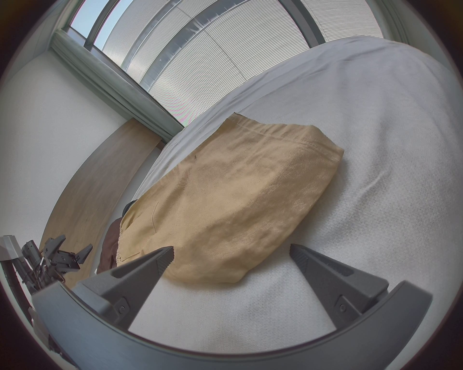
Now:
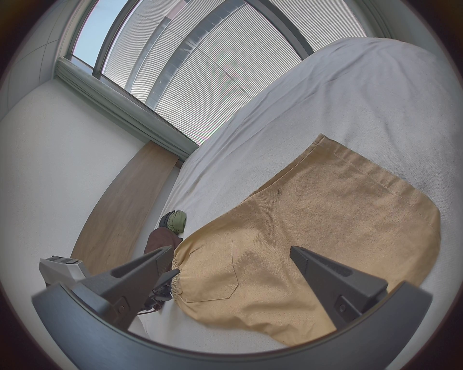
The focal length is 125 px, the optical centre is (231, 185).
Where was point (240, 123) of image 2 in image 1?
[227, 103]
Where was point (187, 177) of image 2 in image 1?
[162, 161]
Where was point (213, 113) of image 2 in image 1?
[203, 93]
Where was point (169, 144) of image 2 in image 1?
[152, 123]
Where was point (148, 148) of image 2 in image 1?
[129, 125]
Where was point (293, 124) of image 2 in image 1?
[290, 99]
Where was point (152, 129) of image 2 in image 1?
[135, 105]
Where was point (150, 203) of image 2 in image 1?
[123, 187]
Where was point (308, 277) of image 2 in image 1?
on the gripper
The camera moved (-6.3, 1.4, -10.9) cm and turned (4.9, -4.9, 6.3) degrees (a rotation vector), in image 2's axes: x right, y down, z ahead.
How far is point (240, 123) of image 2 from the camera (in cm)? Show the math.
Same point in image 1: (227, 103)
Lens distortion: too large to triangulate
Depth ≈ 66.3 cm
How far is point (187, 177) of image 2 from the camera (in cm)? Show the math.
Same point in image 1: (162, 161)
Lens distortion: too large to triangulate
Depth ≈ 84.4 cm
